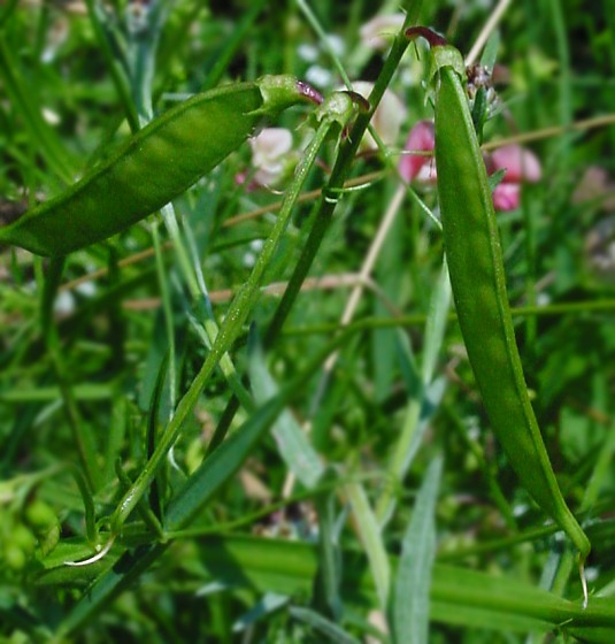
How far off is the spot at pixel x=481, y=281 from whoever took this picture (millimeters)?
181
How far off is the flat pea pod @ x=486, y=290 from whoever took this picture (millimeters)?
181
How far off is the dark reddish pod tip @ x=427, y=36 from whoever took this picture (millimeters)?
187
